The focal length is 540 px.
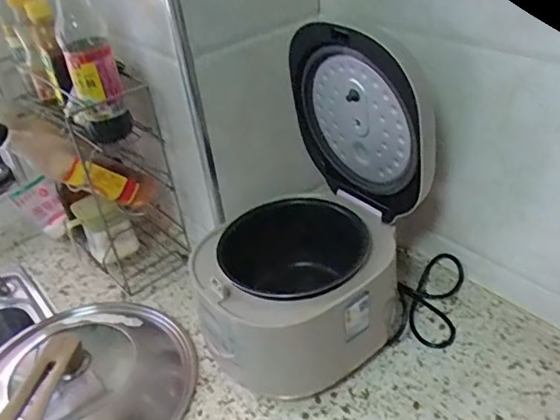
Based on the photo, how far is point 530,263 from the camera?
72.3 cm

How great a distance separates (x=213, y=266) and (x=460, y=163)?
14.51 inches

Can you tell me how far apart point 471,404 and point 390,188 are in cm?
29.5

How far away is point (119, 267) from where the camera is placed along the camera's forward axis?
91.4 cm

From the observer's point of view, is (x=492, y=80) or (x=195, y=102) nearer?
(x=492, y=80)

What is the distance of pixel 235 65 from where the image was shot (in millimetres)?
774

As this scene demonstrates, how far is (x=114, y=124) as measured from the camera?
767 mm

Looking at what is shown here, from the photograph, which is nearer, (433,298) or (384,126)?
(384,126)

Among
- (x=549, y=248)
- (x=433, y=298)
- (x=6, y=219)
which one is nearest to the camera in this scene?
(x=549, y=248)

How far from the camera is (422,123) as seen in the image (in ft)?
1.972

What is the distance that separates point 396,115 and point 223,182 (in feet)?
1.048

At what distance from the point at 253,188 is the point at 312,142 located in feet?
0.421

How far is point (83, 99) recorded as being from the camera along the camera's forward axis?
0.736 m

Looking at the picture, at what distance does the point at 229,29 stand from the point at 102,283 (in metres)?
0.505

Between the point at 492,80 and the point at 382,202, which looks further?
the point at 382,202

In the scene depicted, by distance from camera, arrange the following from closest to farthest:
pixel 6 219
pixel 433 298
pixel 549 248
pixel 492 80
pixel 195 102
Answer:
pixel 492 80, pixel 549 248, pixel 195 102, pixel 433 298, pixel 6 219

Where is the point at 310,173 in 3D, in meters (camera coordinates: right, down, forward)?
(0.051, -0.062, 0.915)

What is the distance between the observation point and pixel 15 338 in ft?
2.803

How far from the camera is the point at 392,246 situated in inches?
27.68

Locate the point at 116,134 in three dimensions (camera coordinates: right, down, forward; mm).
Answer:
(-231, -107, 767)

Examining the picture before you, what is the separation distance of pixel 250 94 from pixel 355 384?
443mm

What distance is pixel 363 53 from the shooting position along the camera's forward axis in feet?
2.048

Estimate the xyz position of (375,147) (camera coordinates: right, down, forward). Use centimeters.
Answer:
(12.5, -8.2, 70.8)
